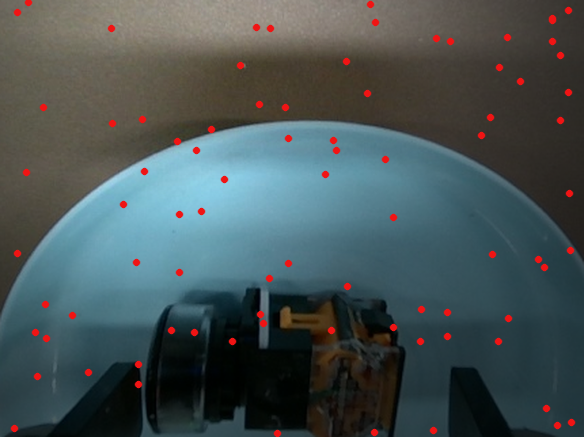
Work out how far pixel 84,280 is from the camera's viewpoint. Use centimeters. 15.7 cm
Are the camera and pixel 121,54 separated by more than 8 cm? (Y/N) Y
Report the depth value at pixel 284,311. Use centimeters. 15.4 cm
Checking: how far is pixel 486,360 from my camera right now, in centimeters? 16.9 cm
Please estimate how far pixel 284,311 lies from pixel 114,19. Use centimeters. 9.2 cm
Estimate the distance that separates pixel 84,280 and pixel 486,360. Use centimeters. 12.7 cm
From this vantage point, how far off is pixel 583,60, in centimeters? 13.9 cm
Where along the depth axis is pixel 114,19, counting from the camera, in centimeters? 14.0 cm
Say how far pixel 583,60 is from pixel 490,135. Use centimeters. 3.3 cm
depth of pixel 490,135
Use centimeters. 14.7 cm
